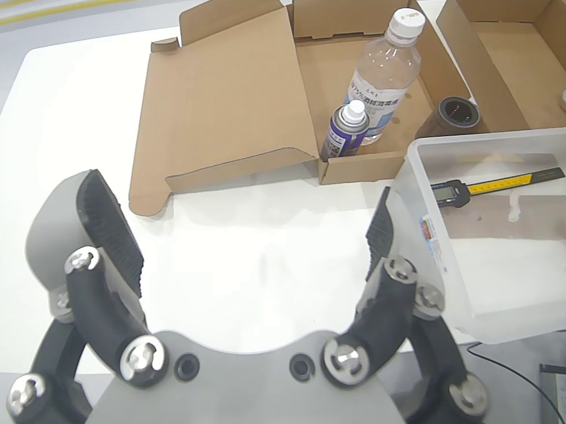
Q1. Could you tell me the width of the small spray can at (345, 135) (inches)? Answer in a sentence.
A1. Edge to edge, the small spray can at (345, 135) spans 1.7 inches.

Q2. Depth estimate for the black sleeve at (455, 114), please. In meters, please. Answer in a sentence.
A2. From the lens, the black sleeve at (455, 114) is about 0.346 meters away.

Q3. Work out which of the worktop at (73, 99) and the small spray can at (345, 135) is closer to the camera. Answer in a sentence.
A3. Comparing the worktop at (73, 99) and the small spray can at (345, 135), the smaller distance from the camera belongs to the small spray can.

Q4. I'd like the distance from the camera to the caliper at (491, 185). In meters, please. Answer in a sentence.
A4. The caliper at (491, 185) has a depth from the camera of 0.350 meters.

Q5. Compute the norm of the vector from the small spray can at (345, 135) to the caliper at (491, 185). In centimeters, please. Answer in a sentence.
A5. Measured in 3D, the distance from the small spray can at (345, 135) to the caliper at (491, 185) is 22.3 centimeters.

